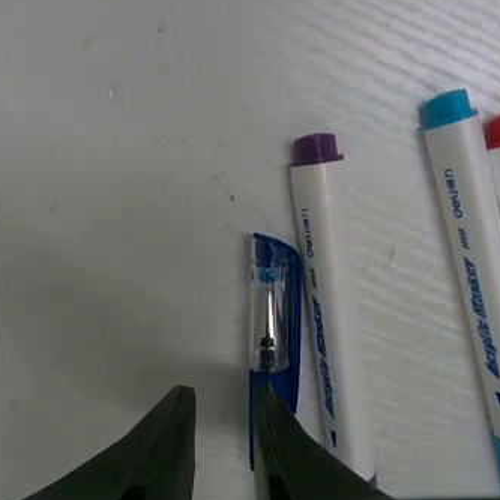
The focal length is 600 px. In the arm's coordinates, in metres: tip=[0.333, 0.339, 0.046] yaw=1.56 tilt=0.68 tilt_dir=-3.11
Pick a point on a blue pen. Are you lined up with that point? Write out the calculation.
Blue pen: pixel (274, 319)
Going straight down, the gripper lands at: (227, 380)
Gap right in the picture ≈ 0.013 m
Gap up in the picture ≈ 0.017 m
Picture right, in the arm's axes = (cos(yaw), sin(yaw)) = (cos(1.56), sin(1.56)) = (0.011, 1.000)
Picture up, in the arm's axes = (-sin(yaw), cos(yaw)) = (-1.000, 0.011)
Move = gap right · picture right + gap up · picture up = 0.013 · (0.011, 1.000) + 0.017 · (-1.000, 0.011) = (-0.017, 0.013) m
Target = tip + move = (0.333, 0.339) + (-0.017, 0.013) = (0.316, 0.352) m
Length of the move = √((-0.017)² + 0.013²) = 0.021 m
Lined up (within 0.02 m)? 0.021 ≥ 0.02, so no
